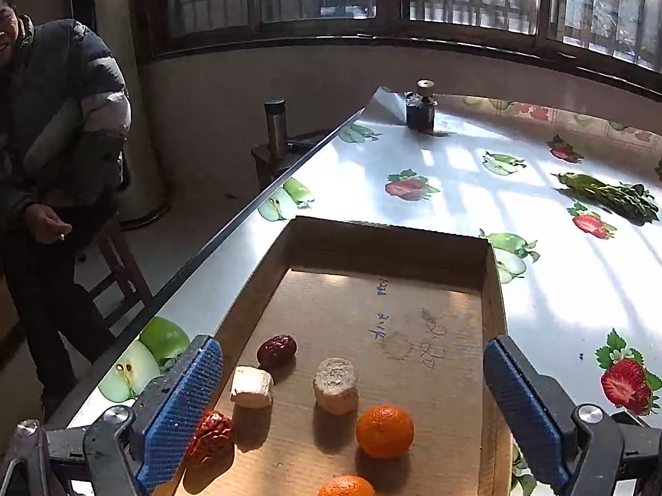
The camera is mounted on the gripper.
If a scanner bar swept this photo starting at its right side, which would it pass over later, the brighter red date or the round tan chunk @ (335, 384)?
[A] the brighter red date
[B] the round tan chunk

A

Of the two sideways gaps around the brighter red date, is the gap to the left border the larger one?
[A] yes
[B] no

B

Which side of centre, left or right, is the only one the part of the cardboard box @ (492, 311) is absent from?
[A] left
[B] right

A

Relative to the cardboard box @ (492, 311), is steering to the right a move toward or away from it?
[A] away from
[B] toward

B

